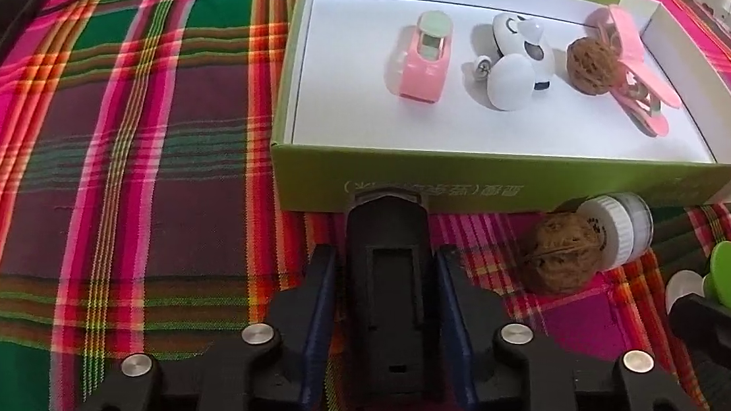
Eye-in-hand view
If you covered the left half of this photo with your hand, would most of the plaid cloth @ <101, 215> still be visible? no
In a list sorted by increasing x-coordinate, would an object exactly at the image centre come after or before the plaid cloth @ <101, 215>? after
